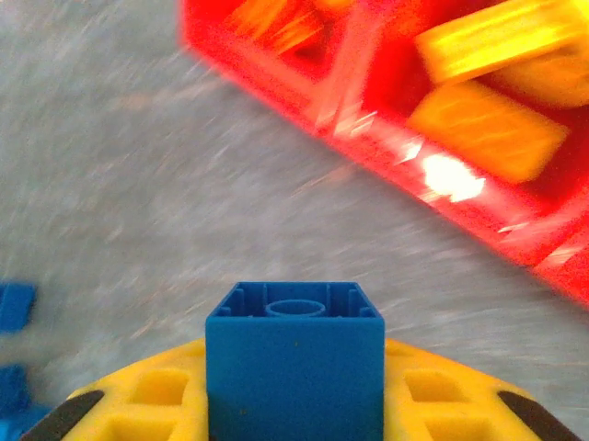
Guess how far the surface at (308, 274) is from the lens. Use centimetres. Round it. About 21 cm from the camera.
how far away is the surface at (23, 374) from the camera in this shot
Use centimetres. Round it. Somewhere near 24 cm.
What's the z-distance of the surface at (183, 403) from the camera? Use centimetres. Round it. Roughly 6 cm from the viewpoint.
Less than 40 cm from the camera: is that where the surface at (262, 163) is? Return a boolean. True
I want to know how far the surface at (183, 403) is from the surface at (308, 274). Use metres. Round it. Estimated: 0.16 m.
